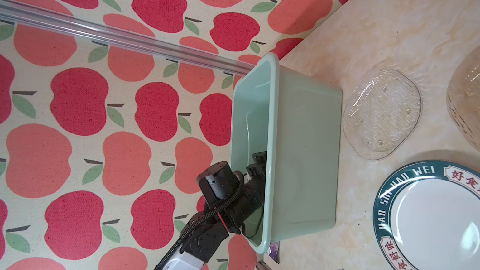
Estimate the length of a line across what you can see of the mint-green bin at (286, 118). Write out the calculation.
True size ≈ 29.0 cm
Opposite edges: (230, 151), (338, 157)
Size in the image = √((338 − 230)² + (157 − 151)²) = 108 px
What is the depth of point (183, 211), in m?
0.74
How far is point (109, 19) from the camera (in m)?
0.59
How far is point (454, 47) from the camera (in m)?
0.29
